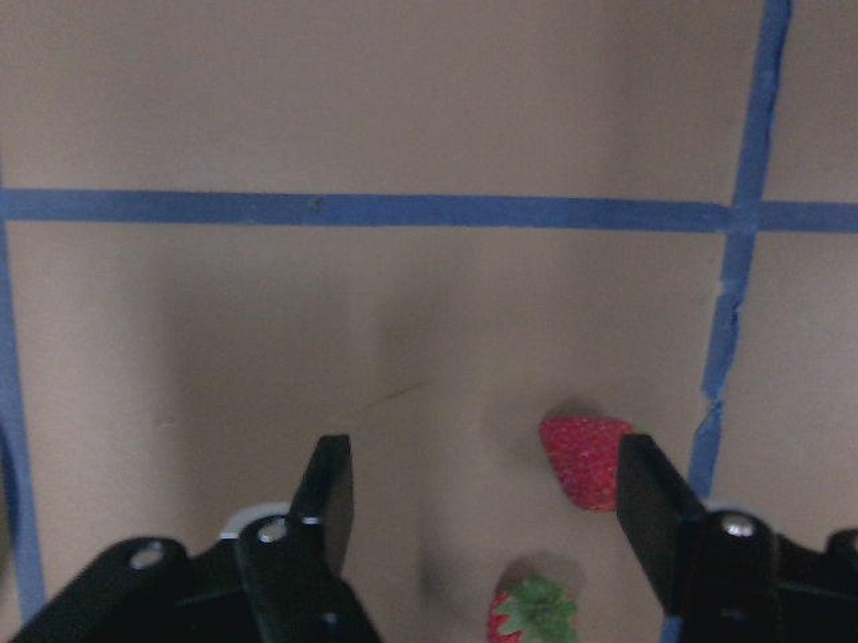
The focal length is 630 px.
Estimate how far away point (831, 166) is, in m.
0.20
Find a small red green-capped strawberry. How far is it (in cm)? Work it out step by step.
Position in the image: (534, 612)
Edge pixels: (491, 609), (575, 609)
Span in the image = 575 - 491 = 84 px
Physical span ≈ 3.0 cm
Depth = focal length * physical span / span in the image = 630 * 3.0 / 84 = 22.5 cm
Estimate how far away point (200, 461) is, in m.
0.21
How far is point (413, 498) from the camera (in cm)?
22.0
